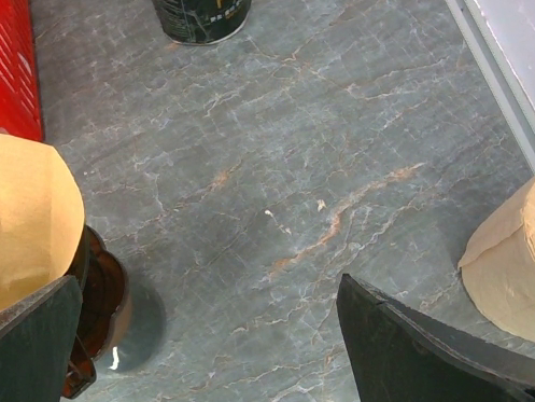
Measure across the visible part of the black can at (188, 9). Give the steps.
Real size ~ 9.6 cm
Endpoints: (155, 9), (249, 9)
Size in the image = 249 - 155 = 94 px
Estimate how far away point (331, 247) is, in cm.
40.7
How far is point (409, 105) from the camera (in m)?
0.442
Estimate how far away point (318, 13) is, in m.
0.489
